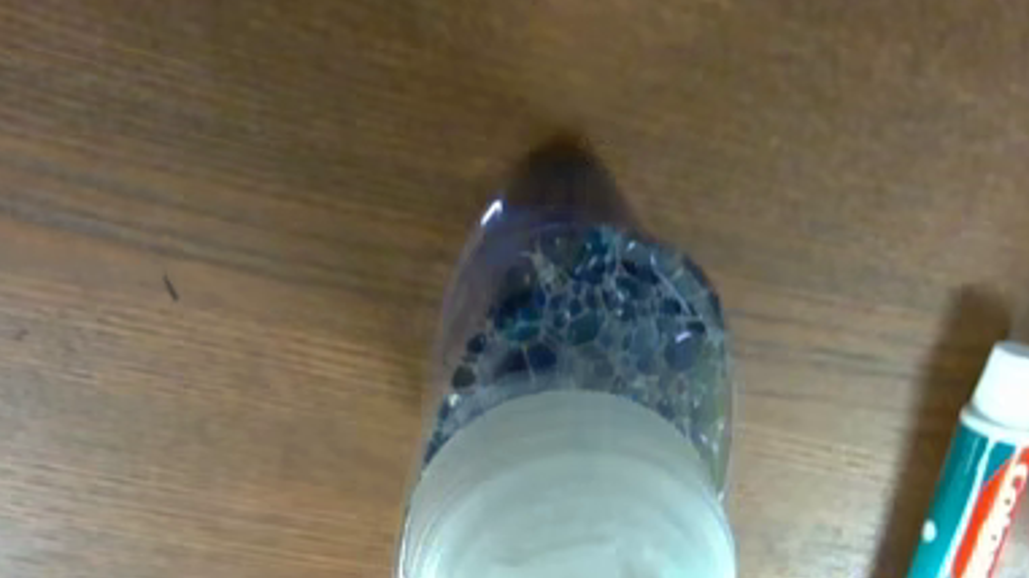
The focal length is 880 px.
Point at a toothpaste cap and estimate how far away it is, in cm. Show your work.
Location: (1008, 398)
Edges: (1002, 426), (1023, 345)
Size in pixels = sqrt((1023 - 1002)^2 + (426 - 345)^2) = 84 px
Actual size ≈ 2.2 cm
Distance from the camera = focal length * actual size / size in pixels = 880 * 2.2 / 84 = 23.0 cm
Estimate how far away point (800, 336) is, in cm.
23.6
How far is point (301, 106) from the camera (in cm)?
20.1
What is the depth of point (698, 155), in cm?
21.7
